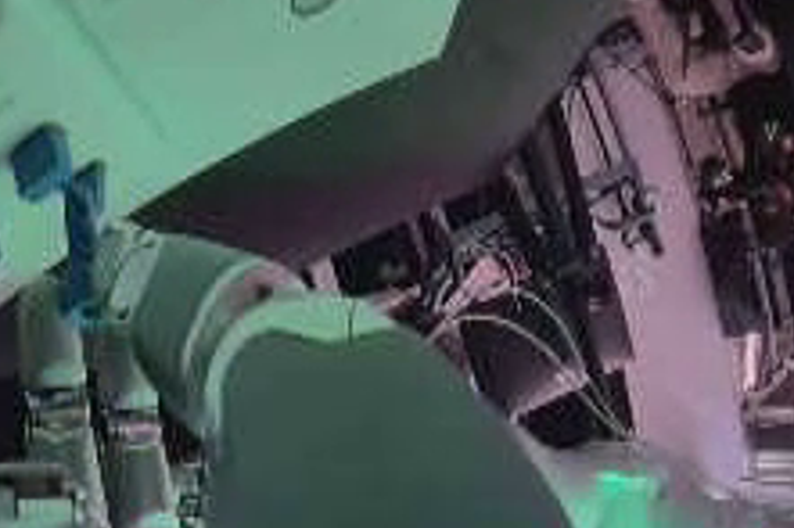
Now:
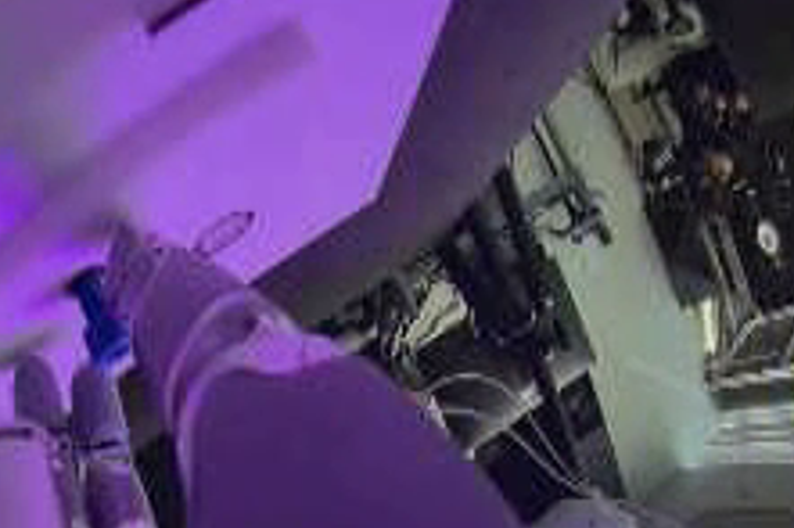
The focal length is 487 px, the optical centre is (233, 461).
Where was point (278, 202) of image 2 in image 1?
[357, 2]
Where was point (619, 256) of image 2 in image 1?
[669, 270]
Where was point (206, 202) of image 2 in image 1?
out of view
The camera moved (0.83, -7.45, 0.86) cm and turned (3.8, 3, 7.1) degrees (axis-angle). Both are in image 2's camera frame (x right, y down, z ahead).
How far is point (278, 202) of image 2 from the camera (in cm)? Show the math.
In image 1: (357, 2)
Lens distortion: too large to triangulate
Estimated depth ≈ 17.7 cm
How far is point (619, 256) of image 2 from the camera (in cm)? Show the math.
In image 1: (669, 270)
Lens distortion: too large to triangulate
Estimated depth ≈ 218.7 cm
